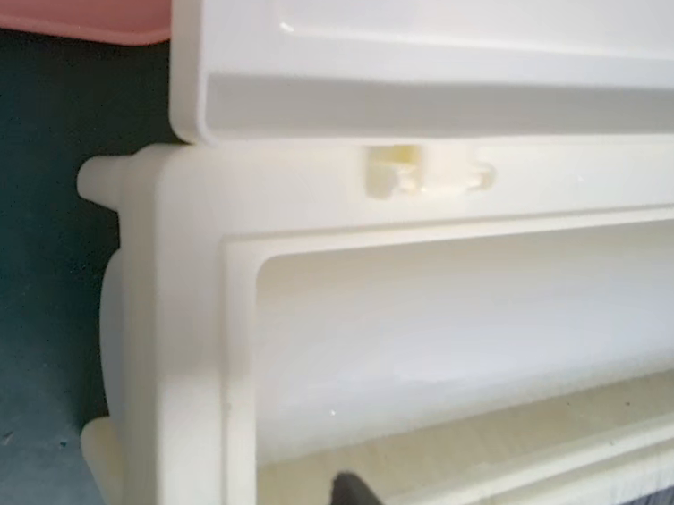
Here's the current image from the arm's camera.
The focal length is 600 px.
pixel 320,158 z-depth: 11 centimeters
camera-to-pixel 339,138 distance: 11 centimeters
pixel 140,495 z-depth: 11 centimeters
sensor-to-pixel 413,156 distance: 12 centimeters
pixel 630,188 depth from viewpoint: 15 centimeters
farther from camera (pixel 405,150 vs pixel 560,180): pixel 560,180
